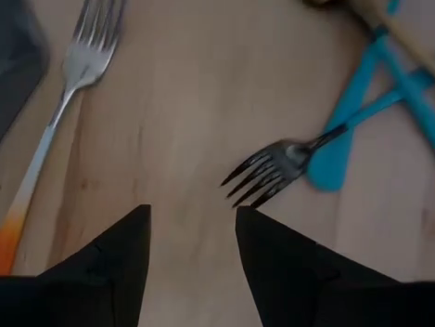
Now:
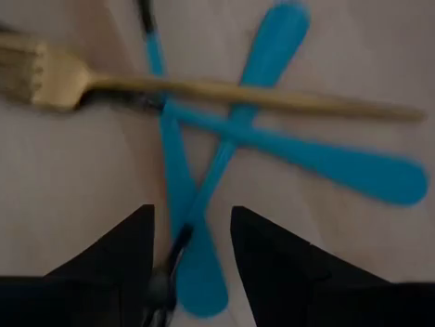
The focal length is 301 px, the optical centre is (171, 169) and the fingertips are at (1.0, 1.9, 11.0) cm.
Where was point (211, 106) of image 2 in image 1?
[407, 59]
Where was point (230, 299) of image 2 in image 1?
[343, 186]
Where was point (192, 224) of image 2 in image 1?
[347, 127]
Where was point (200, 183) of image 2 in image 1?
[364, 107]
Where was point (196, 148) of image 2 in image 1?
[376, 83]
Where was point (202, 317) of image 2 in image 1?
[317, 190]
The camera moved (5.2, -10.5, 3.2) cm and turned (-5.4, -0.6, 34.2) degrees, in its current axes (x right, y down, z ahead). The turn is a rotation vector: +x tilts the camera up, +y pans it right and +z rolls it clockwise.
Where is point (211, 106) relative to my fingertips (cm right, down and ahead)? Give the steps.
In image 1: (407, 59)
Lens distortion: small
Without the rotation = (407, 59) rotated by (5.4, 0.6, -34.2) degrees = (308, -99)
Disparity in y = -99 − 106 = -205 px
Pixels from centre = -99 − 169 = -268 px
Depth = (focal length × move down − pixels from centre × move ahead) ÷ disparity = (301 × (-10.5) − (-268) × 3.2) ÷ (-205) = (-3160.5 − (-857.6)) ÷ (-205) = -2302.9 ÷ (-205) = 11.2 cm
Right of the camera = (x − centre x) × depth ÷ focal length = (211 − 171) × 11.2 ÷ 301 = 1.5 cm
Down from the camera = (y − centre y) × depth ÷ focal length = (106 − 169) × 11.2 ÷ 301 = -2.3 cm
From the fingertips = (right, down, depth) − fingertips = (1.5, -2.3, 11.2) − (1.0, 1.9, 11.0) = (0.5, -4.2, 0.2) cm
Is that point where the fingertips would close? no
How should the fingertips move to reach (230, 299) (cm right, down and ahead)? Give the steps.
In image 1: (343, 186)
Lens distortion: small
Without the rotation = (343, 186) rotated by (5.4, 0.6, -34.2) degrees = (321, 57)
Disparity in y = 57 − 299 = -242 px
Pixels from centre = 57 − 169 = -112 px
Depth = (focal length × move down − pixels from centre × move ahead) ÷ disparity = (301 × (-10.5) − (-112) × 3.2) ÷ (-242) = (-3160.5 − (-358.4)) ÷ (-242) = -2802.1 ÷ (-242) = 11.6 cm
Right of the camera = (x − centre x) × depth ÷ focal length = (230 − 171) × 11.6 ÷ 301 = 2.3 cm
Down from the camera = (y − centre y) × depth ÷ focal length = (299 − 169) × 11.6 ÷ 301 = 5.0 cm
From the fingertips = (right, down, depth) − fingertips = (2.3, 5.0, 11.6) − (1.0, 1.9, 11.0) = (1.3, 3.1, 0.6) cm
Is that point where the fingertips would close? no
